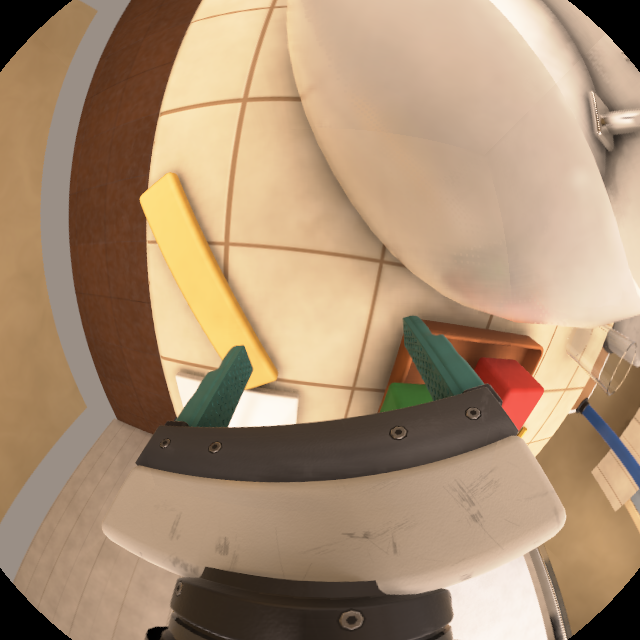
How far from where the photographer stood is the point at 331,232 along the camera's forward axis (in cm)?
17.0

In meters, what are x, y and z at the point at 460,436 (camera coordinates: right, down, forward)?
(0.033, 0.028, 0.047)

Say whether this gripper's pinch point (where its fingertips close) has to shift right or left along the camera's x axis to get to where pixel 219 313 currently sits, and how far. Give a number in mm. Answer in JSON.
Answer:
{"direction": "left", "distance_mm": 82}

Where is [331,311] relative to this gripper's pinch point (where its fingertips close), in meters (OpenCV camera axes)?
(0.007, -0.023, 0.042)

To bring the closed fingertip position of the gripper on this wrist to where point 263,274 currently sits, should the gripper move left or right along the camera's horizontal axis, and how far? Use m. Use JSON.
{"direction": "left", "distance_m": 0.046}

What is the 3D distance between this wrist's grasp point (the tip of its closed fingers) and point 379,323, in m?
0.07

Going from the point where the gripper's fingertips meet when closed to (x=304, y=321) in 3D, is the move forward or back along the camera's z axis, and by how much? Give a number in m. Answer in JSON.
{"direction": "forward", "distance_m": 0.046}

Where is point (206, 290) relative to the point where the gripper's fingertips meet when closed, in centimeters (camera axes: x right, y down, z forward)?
(-9.1, -3.9, 2.3)

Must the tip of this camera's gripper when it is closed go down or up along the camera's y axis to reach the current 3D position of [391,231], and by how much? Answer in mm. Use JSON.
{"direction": "up", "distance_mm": 66}

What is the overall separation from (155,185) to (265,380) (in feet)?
0.62

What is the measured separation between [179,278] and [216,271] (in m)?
0.03

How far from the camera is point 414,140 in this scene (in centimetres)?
6.2

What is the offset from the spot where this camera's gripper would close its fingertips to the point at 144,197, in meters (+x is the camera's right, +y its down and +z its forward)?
(-0.144, -0.115, -0.008)

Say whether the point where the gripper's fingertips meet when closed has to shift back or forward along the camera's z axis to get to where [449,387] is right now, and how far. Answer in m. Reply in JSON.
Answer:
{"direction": "back", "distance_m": 0.072}

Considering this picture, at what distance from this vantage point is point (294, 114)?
0.13 meters

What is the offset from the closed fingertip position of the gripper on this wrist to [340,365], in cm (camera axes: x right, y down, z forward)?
(1.6, 2.4, 6.2)

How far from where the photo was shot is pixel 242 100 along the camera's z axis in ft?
0.42

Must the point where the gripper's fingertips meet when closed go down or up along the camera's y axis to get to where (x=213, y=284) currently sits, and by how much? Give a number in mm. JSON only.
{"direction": "up", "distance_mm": 43}

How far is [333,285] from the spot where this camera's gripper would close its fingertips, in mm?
55

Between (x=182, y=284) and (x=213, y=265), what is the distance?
0.03 m
